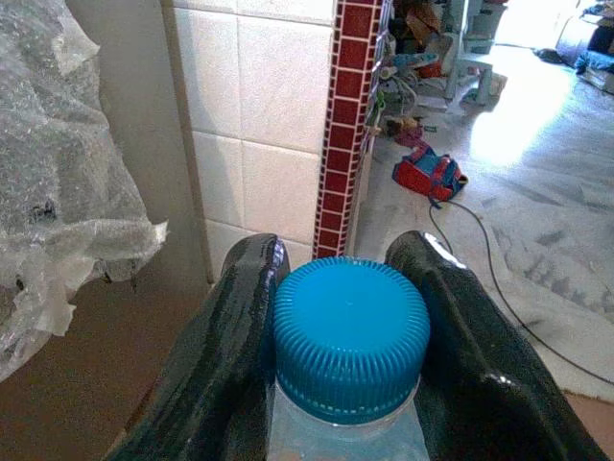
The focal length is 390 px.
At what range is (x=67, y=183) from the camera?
39.9 cm

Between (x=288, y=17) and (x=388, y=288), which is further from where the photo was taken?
(x=288, y=17)

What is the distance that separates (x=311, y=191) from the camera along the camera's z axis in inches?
33.01

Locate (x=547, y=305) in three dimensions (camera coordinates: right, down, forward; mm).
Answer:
(682, 229, 1095)

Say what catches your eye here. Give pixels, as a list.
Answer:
- blue-capped water bottle [349,330]

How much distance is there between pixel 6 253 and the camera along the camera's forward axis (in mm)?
347

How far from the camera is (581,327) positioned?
1034 mm

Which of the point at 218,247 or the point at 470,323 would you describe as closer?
the point at 470,323

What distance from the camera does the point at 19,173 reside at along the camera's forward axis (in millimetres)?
350

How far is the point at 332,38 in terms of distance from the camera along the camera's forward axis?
66.4 centimetres

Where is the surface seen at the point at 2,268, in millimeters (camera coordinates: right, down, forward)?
(-277, 39, 353)

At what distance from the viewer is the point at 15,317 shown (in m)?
0.402

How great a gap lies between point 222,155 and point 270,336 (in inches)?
32.40

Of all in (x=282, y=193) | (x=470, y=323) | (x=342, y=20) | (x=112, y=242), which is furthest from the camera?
(x=282, y=193)

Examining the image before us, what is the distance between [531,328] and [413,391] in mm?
1135

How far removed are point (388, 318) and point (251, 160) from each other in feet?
2.615

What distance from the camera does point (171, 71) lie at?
704 millimetres

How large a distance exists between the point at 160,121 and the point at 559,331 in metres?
1.091
